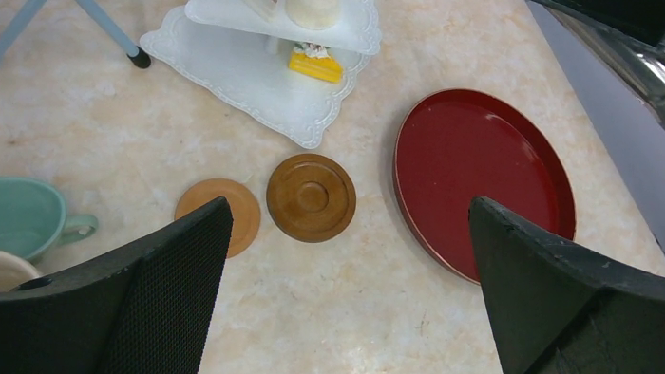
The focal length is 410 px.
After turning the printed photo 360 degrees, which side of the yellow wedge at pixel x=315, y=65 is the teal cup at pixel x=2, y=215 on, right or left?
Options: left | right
left
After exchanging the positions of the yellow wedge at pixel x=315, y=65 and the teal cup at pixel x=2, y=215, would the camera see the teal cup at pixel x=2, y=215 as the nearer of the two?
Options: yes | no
no
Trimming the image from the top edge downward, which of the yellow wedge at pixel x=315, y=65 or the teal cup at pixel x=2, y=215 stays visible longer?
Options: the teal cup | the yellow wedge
the teal cup
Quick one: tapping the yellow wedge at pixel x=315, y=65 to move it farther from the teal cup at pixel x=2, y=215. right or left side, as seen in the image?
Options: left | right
left
